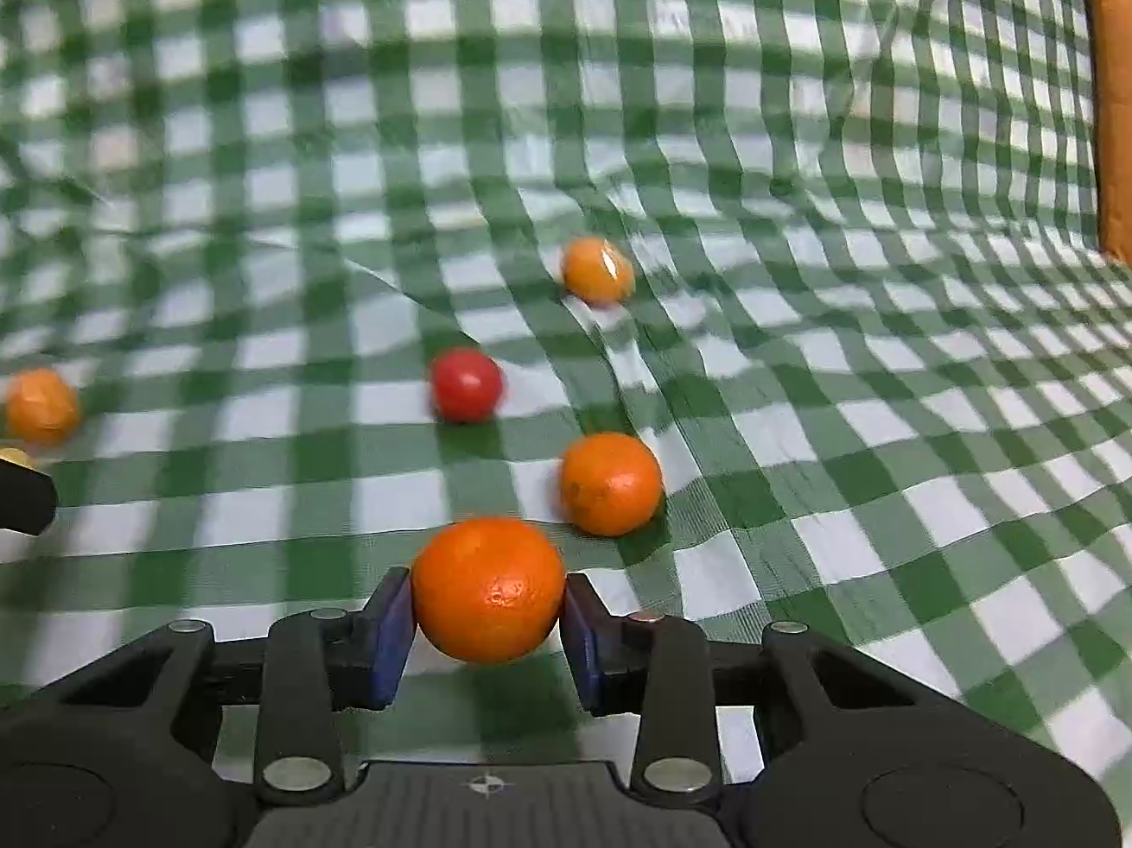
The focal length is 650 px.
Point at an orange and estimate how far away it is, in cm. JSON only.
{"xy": [489, 590], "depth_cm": 12.4}
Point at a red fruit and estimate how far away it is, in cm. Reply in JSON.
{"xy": [466, 382], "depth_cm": 25.6}
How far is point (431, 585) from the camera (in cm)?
12.8
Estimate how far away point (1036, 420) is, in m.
0.256
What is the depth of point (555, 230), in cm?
38.0
